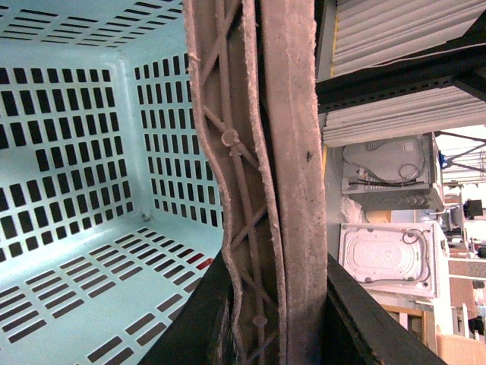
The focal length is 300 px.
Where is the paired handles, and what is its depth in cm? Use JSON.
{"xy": [281, 191], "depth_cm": 7.4}
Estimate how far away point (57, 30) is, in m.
0.245
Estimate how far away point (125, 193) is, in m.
0.363
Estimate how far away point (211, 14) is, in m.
0.072
